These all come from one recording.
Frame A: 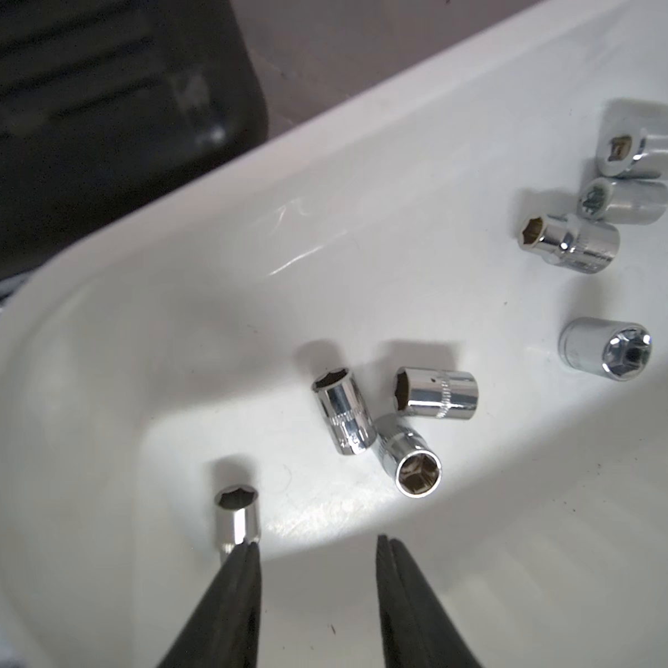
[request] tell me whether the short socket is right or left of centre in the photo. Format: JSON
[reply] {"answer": "right"}
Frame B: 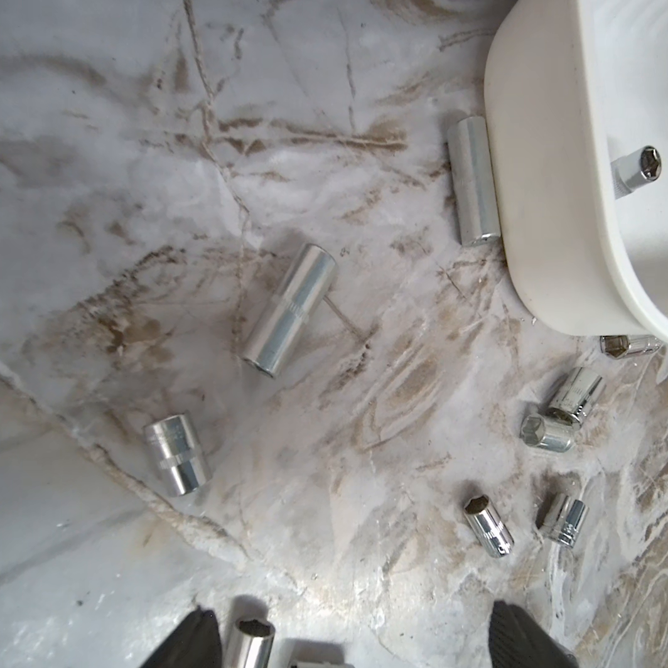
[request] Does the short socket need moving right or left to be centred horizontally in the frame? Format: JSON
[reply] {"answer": "right"}
